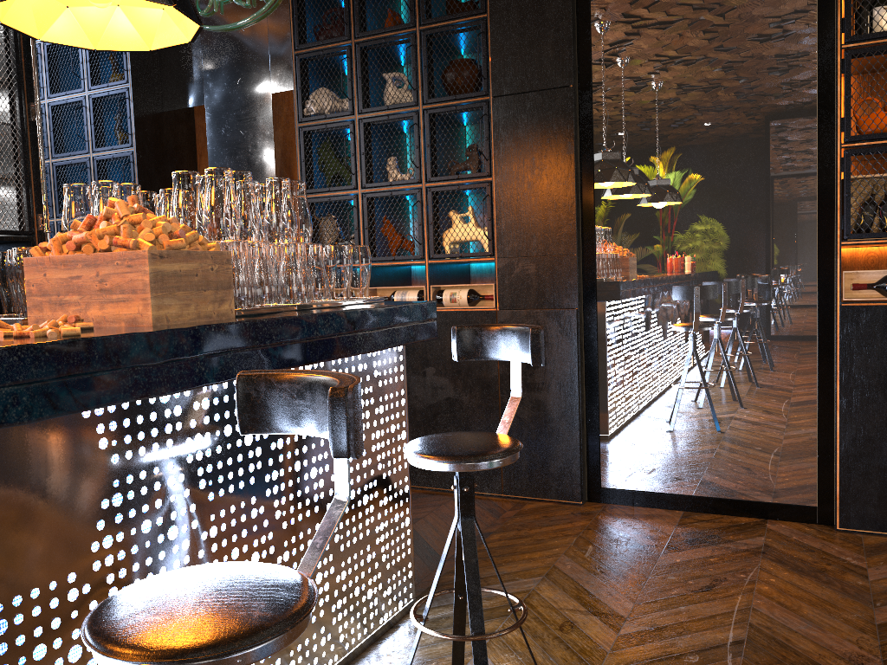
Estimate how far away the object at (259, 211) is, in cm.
251.8
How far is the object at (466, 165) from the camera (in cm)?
441.9
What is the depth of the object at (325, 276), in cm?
284.3
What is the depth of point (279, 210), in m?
2.423
